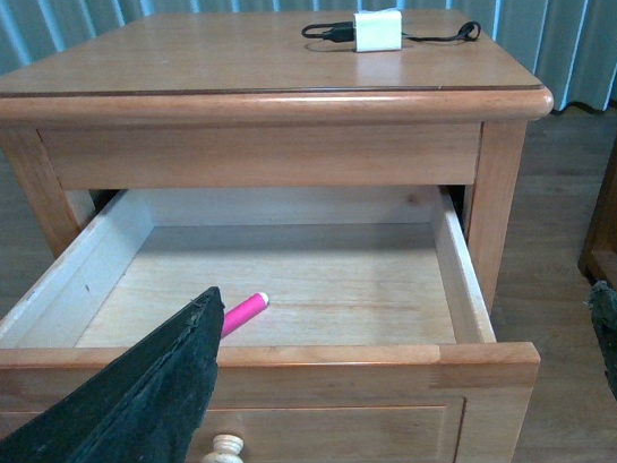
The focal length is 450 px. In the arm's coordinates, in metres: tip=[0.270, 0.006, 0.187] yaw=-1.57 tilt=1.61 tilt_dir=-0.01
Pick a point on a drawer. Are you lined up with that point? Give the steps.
Drawer: pixel (374, 353)
Where the gripper would land if lowered vertically: below the image
Offset right in the image ≈ -0.006 m
Offset up in the image ≈ 0.102 m
Image right, in the arm's axes = (cos(yaw), sin(yaw)) = (cos(-1.57), sin(-1.57)) = (0.001, -1.000)
Image up, in the arm's axes = (-sin(yaw), cos(yaw)) = (1.000, 0.001)
Move = offset right × image right + offset up × image up = -0.006 × (0.001, -1.000) + 0.102 × (1.000, 0.001) = (0.102, 0.006) m
Target = tip + move = (0.270, 0.006) + (0.102, 0.006) = (0.372, 0.012) m
Length of the move = √(0.102² + 0.006²) = 0.102 m
Lined up (within 0.02 m)? 0.102 ≥ 0.02, so no
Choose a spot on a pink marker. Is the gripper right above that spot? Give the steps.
Pink marker: pixel (255, 305)
Where the gripper would land if lowered vertically: below the image
Offset right in the image ≈ -0.119 m
Offset up in the image ≈ 0.258 m
Image right, in the arm's axes = (cos(yaw), sin(yaw)) = (cos(-1.57), sin(-1.57)) = (0.001, -1.000)
Image up, in the arm's axes = (-sin(yaw), cos(yaw)) = (1.000, 0.001)
Move = offset right × image right + offset up × image up = -0.119 × (0.001, -1.000) + 0.258 × (1.000, 0.001) = (0.258, 0.119) m
Target = tip + move = (0.270, 0.006) + (0.258, 0.119) = (0.528, 0.125) m
Length of the move = √(0.258² + 0.119²) = 0.284 m
Lined up (within 0.02 m)? 0.284 ≥ 0.02, so no
